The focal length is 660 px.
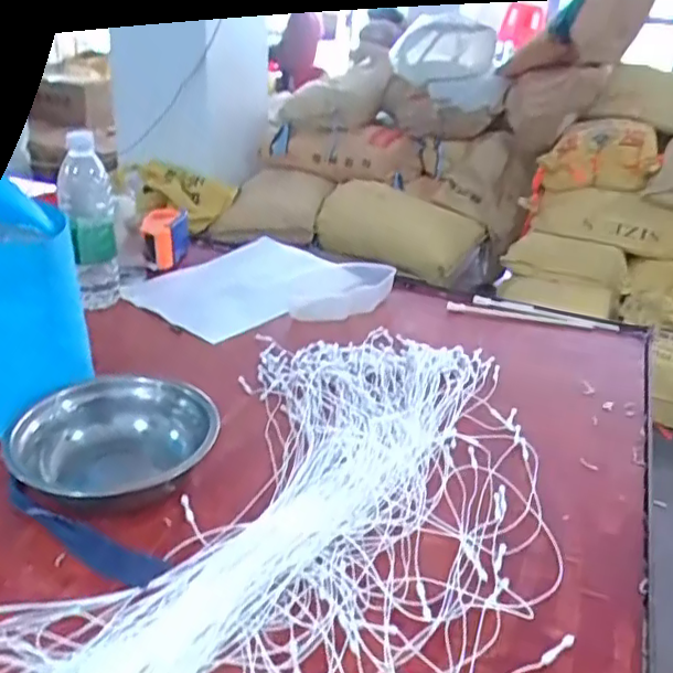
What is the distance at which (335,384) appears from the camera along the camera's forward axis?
689 millimetres

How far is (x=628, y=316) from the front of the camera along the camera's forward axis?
2.13 meters

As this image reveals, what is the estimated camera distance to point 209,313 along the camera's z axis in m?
0.92

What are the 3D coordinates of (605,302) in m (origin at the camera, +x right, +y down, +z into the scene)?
(1.046, -0.131, 2.576)

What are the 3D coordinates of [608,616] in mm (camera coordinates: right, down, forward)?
(187, 193, 455)

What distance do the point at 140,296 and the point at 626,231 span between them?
198.1 centimetres

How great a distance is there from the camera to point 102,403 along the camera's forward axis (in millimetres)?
579

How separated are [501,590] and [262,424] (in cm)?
26.9

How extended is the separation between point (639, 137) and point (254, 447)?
197.1 centimetres

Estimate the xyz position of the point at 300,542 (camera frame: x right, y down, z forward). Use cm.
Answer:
(-2.6, 15.0, 48.1)

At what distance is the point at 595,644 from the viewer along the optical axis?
433 mm

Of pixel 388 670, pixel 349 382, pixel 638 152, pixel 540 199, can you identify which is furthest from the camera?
pixel 540 199

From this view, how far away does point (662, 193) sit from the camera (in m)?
2.18

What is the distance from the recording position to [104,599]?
441mm

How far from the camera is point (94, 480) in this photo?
1.855 ft

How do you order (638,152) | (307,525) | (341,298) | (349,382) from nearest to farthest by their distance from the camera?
(307,525)
(349,382)
(341,298)
(638,152)

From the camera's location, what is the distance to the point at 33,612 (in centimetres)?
42.9

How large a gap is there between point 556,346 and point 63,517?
56.9cm

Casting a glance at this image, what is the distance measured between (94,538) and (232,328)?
46.4 cm

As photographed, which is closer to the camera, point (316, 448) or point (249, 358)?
point (316, 448)

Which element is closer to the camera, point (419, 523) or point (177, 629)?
point (177, 629)

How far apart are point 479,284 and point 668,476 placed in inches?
49.69
